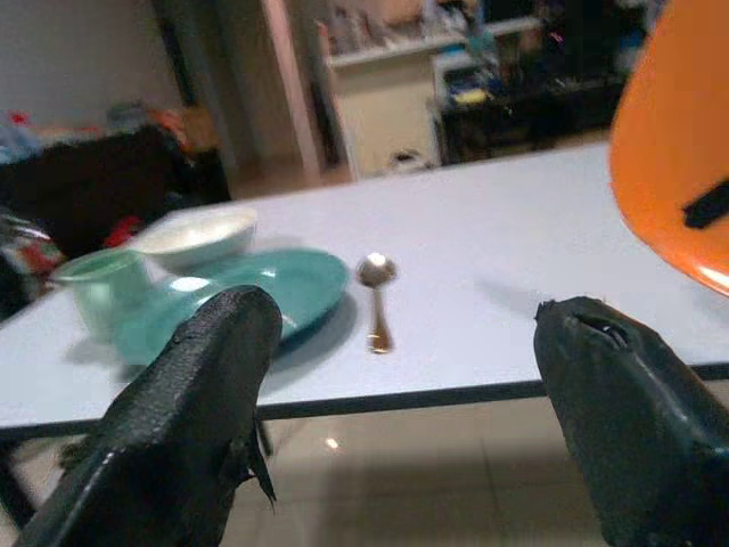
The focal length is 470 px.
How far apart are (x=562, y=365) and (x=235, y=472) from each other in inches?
2.32

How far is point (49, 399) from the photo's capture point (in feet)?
1.326

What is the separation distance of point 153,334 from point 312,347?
16.3 cm

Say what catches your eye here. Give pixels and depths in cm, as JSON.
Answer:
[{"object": "teal plate", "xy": [299, 282], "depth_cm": 50.8}]

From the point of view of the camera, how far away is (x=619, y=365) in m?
0.071

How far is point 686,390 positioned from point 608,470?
1.8 centimetres

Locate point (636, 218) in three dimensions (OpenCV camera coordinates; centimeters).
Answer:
(17.2, -3.5, 29.2)

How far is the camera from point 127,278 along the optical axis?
47.4 centimetres

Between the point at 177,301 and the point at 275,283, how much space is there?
107 millimetres

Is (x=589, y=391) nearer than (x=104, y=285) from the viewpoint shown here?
Yes

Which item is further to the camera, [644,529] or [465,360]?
[465,360]

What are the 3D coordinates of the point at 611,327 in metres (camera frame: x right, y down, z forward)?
(0.040, 0.009, 0.075)

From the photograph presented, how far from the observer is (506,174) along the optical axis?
838 millimetres

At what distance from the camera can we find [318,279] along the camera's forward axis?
493mm

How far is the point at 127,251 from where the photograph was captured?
515mm

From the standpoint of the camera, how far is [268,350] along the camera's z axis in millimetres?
87

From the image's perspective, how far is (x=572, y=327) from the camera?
0.082 meters
